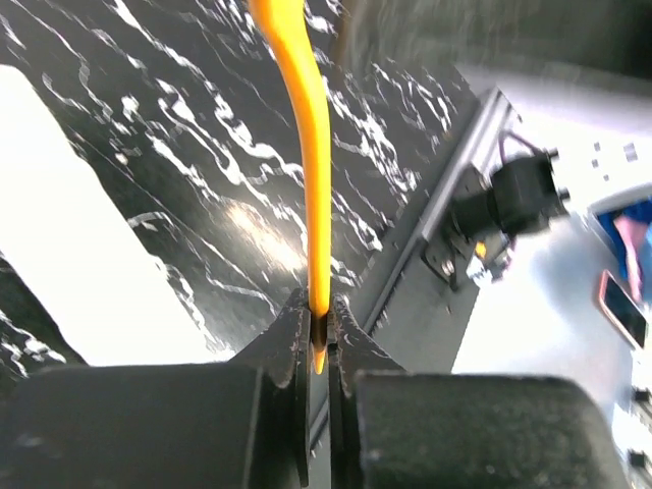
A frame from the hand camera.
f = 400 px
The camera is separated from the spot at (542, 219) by 0.434 m.
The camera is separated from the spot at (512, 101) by 0.722 m.
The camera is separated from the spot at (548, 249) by 0.661 m.
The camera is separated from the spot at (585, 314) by 0.667 m.
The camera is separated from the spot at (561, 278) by 0.658 m.
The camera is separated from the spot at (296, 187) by 0.434 m.
